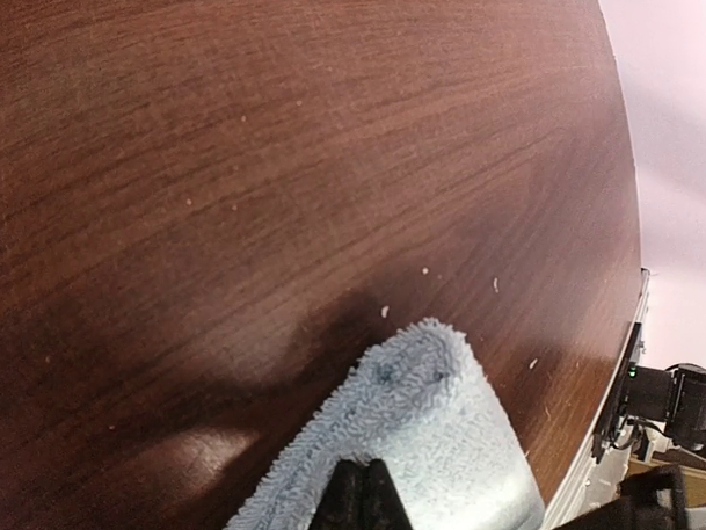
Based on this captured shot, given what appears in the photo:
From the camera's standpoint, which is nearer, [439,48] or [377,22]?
[377,22]

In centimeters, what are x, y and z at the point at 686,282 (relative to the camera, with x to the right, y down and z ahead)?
(51.4, 2.3, 44.8)

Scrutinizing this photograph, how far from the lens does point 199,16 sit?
0.073m

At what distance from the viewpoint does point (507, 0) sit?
0.164 meters

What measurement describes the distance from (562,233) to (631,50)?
0.372 m

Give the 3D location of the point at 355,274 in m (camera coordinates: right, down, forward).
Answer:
(0.001, 0.003, 0.107)

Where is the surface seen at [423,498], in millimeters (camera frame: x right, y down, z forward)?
(22, 72, 105)

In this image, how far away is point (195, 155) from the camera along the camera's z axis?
3.02 inches

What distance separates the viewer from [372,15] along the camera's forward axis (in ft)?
0.347

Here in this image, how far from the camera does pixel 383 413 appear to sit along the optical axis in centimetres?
9.6

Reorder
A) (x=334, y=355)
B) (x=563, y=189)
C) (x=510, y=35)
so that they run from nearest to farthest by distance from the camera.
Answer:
1. (x=334, y=355)
2. (x=510, y=35)
3. (x=563, y=189)

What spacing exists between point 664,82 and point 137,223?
57.1cm

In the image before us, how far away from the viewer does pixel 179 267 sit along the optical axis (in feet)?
0.250

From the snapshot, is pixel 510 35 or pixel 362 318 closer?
pixel 362 318

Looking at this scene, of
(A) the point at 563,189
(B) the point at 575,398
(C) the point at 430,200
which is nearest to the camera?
(C) the point at 430,200

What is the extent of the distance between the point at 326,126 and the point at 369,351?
0.208 ft

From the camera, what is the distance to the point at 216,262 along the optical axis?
0.082m

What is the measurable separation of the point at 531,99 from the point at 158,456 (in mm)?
218

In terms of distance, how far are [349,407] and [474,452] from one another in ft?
0.147

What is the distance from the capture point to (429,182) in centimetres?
12.6

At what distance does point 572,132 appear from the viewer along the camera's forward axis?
0.222 m

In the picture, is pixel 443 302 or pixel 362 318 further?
pixel 443 302

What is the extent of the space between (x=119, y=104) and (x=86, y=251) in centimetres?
3.0
